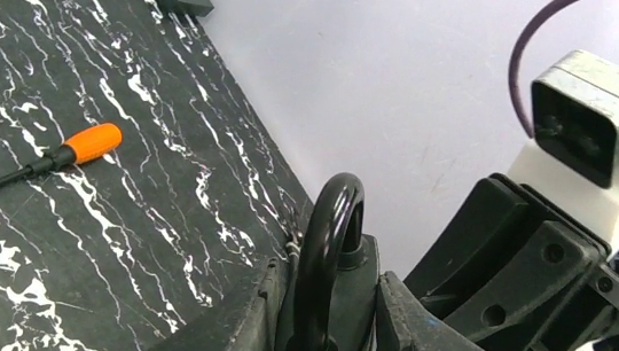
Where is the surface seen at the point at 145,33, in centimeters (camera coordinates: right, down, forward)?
(-21.7, -18.6, 68.5)

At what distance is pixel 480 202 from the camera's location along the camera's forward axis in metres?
0.208

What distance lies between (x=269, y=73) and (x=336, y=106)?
0.127m

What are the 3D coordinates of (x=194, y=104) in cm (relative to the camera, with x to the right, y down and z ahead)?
(-15.4, -9.3, 68.7)

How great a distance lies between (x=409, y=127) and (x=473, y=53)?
14.0cm

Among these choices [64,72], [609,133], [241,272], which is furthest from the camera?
[241,272]

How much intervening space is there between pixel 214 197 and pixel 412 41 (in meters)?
0.374

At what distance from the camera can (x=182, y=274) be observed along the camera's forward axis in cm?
49.9

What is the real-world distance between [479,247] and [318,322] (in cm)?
11.0

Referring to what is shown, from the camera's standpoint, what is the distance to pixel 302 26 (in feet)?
2.649

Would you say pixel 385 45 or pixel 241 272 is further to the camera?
pixel 385 45

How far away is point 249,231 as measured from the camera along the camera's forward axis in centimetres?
63.3

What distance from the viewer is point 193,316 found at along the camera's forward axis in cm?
48.0

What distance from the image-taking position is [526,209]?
0.200 m

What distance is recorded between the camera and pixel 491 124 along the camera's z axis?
0.721 meters

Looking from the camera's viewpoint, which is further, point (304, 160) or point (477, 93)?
point (304, 160)

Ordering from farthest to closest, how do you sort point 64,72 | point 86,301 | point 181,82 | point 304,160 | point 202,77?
1. point 304,160
2. point 202,77
3. point 181,82
4. point 64,72
5. point 86,301

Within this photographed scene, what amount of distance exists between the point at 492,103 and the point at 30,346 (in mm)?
632

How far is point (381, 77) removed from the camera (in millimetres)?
771

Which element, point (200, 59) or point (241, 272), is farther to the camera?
point (200, 59)

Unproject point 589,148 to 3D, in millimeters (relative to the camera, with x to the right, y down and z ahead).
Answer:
(108, -10, 186)

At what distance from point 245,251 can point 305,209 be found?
197 millimetres

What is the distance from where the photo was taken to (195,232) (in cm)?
55.0
